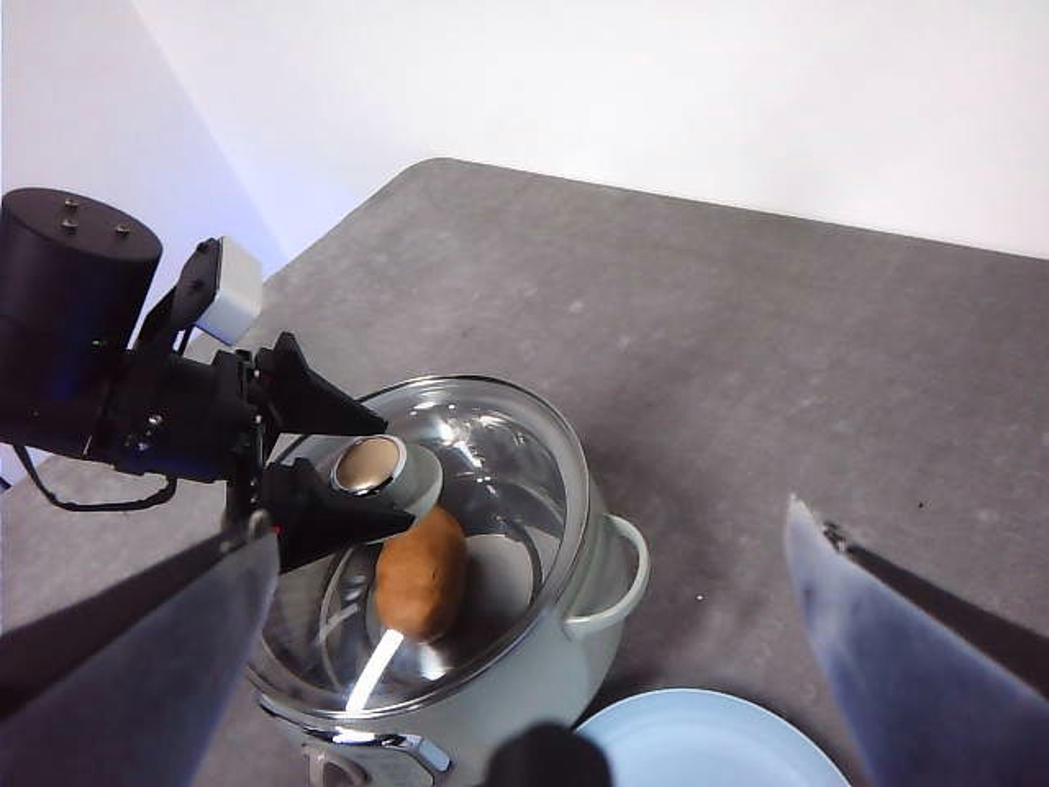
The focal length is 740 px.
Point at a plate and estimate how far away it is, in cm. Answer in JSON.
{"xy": [672, 736], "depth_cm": 45.1}
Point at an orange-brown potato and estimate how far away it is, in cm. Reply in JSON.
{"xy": [420, 569], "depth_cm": 46.7}
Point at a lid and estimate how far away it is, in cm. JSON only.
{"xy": [515, 491], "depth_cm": 54.3}
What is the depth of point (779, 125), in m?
0.724
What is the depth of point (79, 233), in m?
0.281
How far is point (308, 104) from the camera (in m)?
1.233
